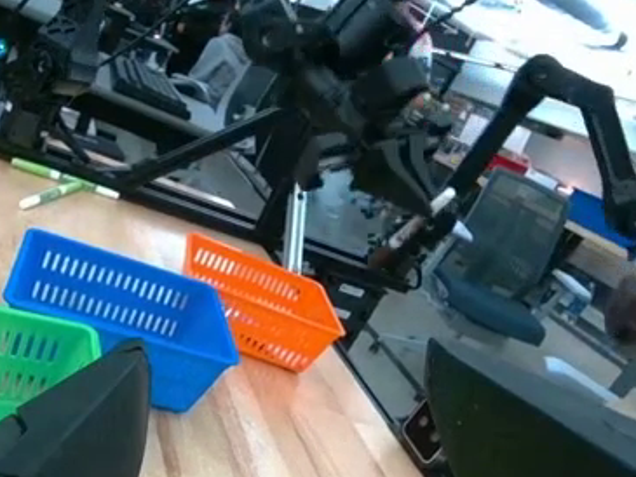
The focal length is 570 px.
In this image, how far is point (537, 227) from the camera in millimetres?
2206

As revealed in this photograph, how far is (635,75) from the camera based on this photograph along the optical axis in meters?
4.052

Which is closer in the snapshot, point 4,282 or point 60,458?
point 60,458

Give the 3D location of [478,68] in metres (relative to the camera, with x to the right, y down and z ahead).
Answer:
(1.062, -1.148, 4.061)

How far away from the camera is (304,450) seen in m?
0.410

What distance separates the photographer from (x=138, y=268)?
39.5cm

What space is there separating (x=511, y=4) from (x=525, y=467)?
433.2 cm

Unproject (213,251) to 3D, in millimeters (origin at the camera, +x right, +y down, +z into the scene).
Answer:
(-104, 13, 549)

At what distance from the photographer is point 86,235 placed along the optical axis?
1.886 ft

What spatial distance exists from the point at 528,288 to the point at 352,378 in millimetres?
1780

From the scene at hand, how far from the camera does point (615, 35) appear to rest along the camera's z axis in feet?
12.983

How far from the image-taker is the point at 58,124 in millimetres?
732

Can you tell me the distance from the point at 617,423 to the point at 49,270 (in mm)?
372

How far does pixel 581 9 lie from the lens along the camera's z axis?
3.906 meters

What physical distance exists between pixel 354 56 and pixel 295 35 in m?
0.064

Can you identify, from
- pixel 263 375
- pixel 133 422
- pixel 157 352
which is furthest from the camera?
pixel 263 375

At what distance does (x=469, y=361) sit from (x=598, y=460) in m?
0.031

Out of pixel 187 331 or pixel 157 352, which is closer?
pixel 157 352

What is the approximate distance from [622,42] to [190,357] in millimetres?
4353

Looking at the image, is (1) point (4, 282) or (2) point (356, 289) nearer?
(1) point (4, 282)

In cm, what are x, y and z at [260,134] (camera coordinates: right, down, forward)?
(-8.3, -14.5, 79.4)

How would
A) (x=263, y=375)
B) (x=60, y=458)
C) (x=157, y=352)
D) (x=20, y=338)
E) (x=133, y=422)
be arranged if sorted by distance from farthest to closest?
(x=263, y=375) > (x=157, y=352) > (x=20, y=338) > (x=133, y=422) > (x=60, y=458)

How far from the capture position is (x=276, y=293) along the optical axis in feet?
1.876
